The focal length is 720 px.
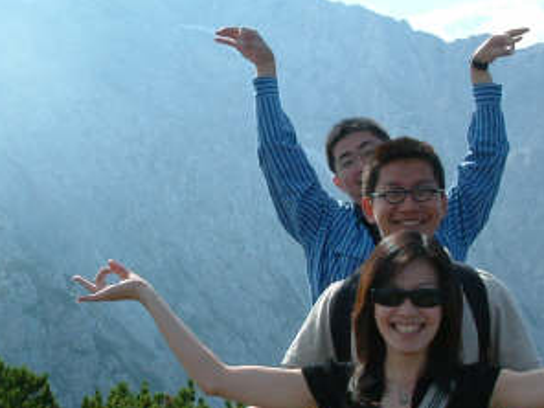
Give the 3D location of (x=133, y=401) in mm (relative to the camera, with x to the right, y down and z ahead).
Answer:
(-2655, 3812, 13890)

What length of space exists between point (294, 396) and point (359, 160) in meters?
1.60

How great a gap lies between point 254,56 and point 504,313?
7.83 ft

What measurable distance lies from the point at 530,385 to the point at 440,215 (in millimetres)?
908

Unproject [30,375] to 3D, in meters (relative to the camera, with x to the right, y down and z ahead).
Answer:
(-4.78, 3.44, 14.64)

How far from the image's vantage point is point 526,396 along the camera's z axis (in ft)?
8.47

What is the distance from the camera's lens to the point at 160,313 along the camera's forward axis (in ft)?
9.57

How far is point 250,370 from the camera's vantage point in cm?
286

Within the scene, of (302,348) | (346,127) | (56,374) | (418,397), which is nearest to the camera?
(418,397)

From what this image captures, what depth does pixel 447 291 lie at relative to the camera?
8.80ft

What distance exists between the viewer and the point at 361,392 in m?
2.65

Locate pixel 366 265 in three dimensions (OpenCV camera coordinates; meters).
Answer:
(0.37, 0.24, 2.79)

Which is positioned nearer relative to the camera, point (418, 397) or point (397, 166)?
point (418, 397)

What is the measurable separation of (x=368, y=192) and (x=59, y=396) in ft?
228

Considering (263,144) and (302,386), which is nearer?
(302,386)

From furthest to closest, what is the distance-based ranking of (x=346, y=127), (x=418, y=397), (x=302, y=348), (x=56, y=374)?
(x=56, y=374), (x=346, y=127), (x=302, y=348), (x=418, y=397)

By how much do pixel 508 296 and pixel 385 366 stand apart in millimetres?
628

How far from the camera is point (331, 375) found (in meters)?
2.77

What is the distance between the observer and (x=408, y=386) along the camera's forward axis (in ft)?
8.83

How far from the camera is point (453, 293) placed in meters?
2.69

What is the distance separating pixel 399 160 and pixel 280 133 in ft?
4.19

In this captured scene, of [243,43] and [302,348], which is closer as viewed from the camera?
[302,348]

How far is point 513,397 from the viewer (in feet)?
8.49
